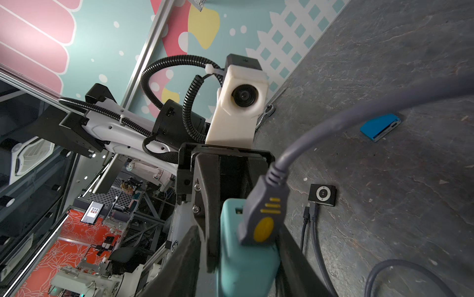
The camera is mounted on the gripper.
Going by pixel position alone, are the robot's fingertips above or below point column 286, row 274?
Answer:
above
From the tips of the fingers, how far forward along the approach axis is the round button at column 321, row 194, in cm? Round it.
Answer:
15
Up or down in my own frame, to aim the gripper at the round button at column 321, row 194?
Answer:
down
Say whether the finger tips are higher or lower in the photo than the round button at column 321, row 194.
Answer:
lower
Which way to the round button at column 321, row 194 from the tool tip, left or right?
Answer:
right
